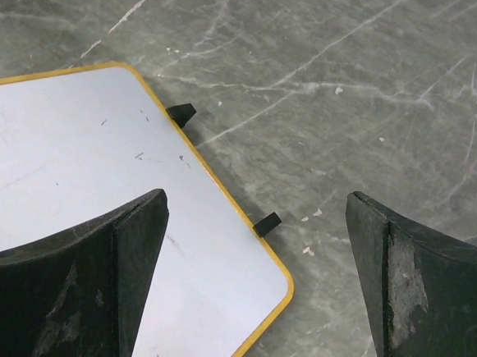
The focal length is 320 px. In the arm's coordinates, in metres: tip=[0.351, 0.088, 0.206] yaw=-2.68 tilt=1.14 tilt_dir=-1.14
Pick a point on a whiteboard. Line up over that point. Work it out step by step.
Whiteboard: at (90, 141)
Spot straight below the gripper: (254, 220)
Error right in the picture ≈ -0.145 m
Error up in the picture ≈ 0.062 m
Picture right, in the arm's axes = (cos(yaw), sin(yaw)) = (cos(-2.68), sin(-2.68)) = (-0.895, -0.445)
Picture up, in the arm's axes = (-sin(yaw), cos(yaw)) = (0.445, -0.895)
Move = error right * picture right + error up * picture up = -0.145 * (-0.895, -0.445) + 0.062 * (0.445, -0.895) = (0.157, 0.009) m
Target = tip + move = (0.351, 0.088) + (0.157, 0.009) = (0.508, 0.097) m
Length of the move = sqrt(0.157^2 + 0.009^2) = 0.157 m
Already lined up (within 0.02 m)? 0.157 >= 0.02, so no
